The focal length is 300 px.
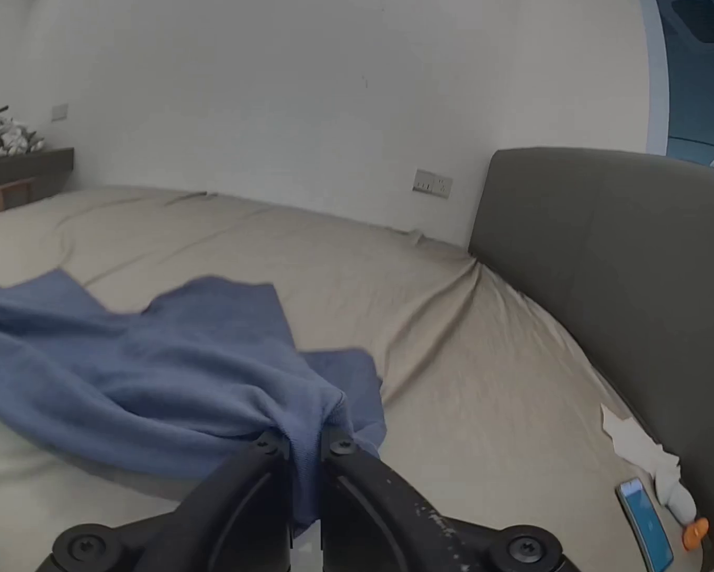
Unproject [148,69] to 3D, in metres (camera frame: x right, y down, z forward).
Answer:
(-0.975, -1.105, 0.962)

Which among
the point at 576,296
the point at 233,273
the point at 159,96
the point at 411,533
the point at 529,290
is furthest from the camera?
the point at 159,96

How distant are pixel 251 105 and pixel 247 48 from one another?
0.285m

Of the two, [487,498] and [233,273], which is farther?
[233,273]

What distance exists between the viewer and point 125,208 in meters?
0.817

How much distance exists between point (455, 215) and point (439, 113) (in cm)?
47.1

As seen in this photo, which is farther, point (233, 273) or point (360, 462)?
point (233, 273)

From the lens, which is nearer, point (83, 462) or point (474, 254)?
point (83, 462)

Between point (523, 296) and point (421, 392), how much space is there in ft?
2.230

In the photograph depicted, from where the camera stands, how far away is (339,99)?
1.130 m

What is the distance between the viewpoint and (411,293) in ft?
2.182

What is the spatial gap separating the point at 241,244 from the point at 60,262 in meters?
0.439

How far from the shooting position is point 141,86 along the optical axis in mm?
993

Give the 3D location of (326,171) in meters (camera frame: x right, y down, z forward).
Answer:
(-0.124, -0.507, 1.253)

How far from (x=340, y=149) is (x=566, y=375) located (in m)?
1.164

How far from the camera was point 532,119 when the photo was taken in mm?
1158

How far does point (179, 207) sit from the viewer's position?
37.03 inches

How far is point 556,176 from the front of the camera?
761 millimetres

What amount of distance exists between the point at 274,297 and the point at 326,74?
1.118 m

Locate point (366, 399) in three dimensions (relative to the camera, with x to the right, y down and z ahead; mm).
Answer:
(12, 121, 305)

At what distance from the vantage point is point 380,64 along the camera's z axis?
107.1 centimetres

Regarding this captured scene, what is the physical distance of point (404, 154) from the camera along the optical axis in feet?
4.058

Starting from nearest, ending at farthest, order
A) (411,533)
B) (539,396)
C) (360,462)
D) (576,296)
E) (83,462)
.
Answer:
(411,533), (360,462), (83,462), (539,396), (576,296)
